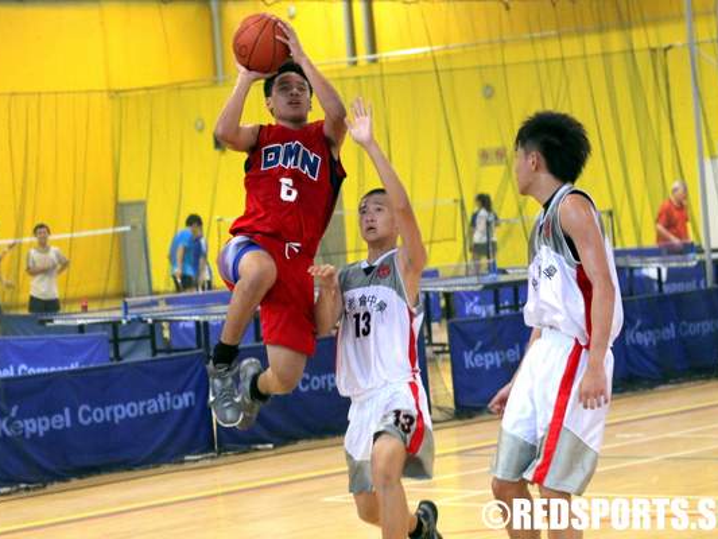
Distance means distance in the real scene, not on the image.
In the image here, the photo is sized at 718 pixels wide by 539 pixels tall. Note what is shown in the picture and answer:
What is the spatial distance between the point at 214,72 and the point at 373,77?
13.5 meters

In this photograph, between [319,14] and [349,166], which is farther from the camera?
[319,14]

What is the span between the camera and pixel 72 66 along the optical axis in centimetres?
3309

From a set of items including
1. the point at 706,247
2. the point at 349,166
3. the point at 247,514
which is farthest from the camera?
the point at 349,166

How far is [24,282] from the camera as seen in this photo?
75.8ft

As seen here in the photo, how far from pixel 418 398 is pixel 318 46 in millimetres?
26703

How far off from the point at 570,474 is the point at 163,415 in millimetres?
7988

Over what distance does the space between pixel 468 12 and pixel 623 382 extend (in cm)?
846

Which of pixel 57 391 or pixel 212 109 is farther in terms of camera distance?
pixel 212 109

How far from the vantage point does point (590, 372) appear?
646 centimetres

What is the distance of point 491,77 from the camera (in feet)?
68.0

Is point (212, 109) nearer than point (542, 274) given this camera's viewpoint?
No

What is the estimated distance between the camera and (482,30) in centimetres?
3225

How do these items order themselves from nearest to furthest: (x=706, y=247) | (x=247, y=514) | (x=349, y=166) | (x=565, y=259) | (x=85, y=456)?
(x=565, y=259) < (x=247, y=514) < (x=85, y=456) < (x=706, y=247) < (x=349, y=166)

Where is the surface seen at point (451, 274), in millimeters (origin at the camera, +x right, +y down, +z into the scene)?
(1200, 61, 20453)

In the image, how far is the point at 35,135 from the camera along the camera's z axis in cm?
2348

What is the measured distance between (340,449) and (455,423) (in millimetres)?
1643

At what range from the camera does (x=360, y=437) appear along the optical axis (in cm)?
768

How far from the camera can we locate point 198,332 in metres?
17.6

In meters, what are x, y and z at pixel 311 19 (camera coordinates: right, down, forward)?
(-1.00, -5.31, 33.65)

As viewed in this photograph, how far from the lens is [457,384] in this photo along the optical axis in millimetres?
16122

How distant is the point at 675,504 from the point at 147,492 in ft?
14.7

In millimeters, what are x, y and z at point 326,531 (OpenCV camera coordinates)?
(-216, 1751, 10576)
